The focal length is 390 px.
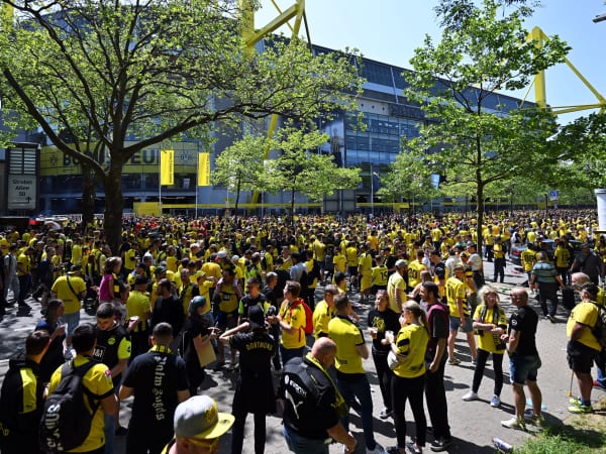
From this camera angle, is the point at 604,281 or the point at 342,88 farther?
the point at 342,88

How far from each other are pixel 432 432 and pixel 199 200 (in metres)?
57.1

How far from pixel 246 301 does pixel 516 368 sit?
360cm

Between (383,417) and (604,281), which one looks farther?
(604,281)

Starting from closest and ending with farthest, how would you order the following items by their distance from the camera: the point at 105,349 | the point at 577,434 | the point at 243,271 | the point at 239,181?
the point at 105,349, the point at 577,434, the point at 243,271, the point at 239,181

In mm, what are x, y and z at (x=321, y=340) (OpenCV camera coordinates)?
(154, 982, 3431)

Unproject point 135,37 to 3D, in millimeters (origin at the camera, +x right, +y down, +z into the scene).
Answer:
(-5641, -6376, 12892)

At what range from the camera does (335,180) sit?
112 feet

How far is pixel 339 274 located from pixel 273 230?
15497 millimetres

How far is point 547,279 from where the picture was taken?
401 inches

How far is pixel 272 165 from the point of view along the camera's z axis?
31.6 metres

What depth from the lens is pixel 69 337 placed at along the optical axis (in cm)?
648

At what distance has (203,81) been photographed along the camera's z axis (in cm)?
1373

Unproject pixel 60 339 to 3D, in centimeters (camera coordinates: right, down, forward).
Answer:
(-297, 138, 462)

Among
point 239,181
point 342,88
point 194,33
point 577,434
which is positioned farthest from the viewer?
point 239,181

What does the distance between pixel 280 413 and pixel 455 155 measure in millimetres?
11297

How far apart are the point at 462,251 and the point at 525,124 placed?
14.8ft

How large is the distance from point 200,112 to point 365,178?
55008 mm

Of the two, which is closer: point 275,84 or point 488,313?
point 488,313

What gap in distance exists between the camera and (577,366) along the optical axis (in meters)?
5.53

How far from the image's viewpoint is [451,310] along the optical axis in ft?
24.5

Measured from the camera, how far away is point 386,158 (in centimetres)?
7191

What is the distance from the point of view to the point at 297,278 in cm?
917
